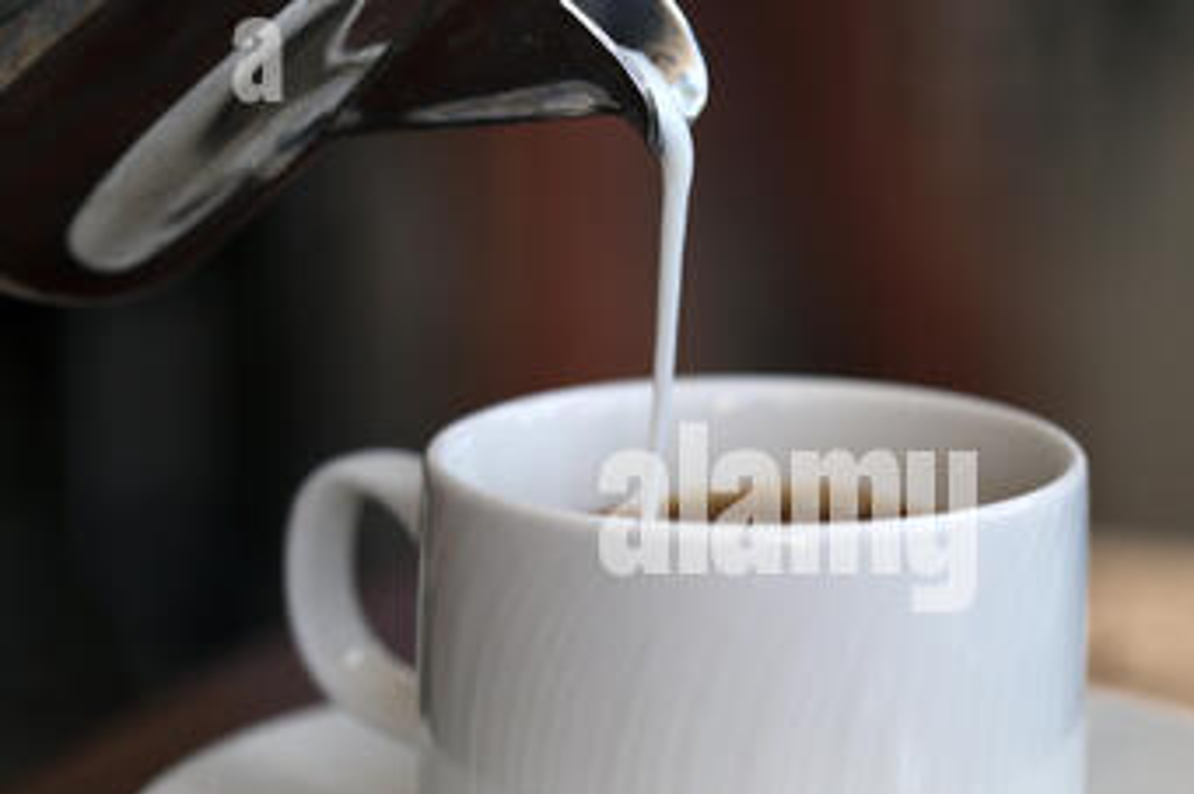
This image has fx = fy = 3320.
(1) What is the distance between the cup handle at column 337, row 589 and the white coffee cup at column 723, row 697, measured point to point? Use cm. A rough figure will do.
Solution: 9 cm.
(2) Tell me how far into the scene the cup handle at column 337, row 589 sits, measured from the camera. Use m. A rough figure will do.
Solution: 0.43 m.
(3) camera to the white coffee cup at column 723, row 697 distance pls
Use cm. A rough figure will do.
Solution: 35 cm.
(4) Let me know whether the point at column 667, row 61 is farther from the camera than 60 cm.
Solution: No.
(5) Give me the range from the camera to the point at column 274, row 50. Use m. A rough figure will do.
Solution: 0.36 m.
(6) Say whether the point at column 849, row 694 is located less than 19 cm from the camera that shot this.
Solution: No.
